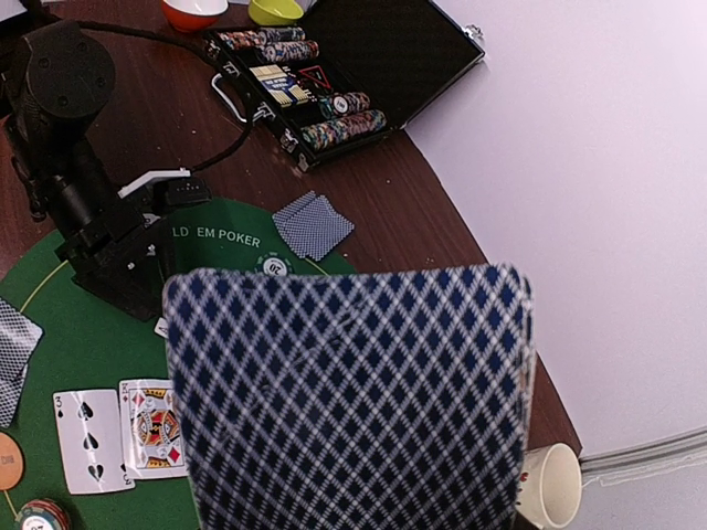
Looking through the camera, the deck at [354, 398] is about 2.0 inches away.
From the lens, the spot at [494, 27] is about 20.5 inches away.
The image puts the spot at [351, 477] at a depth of 2.0 inches.
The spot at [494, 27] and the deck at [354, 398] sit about 26.4 inches from each other.
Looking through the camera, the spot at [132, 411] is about 10.0 inches away.
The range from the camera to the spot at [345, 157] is 21.9 inches.
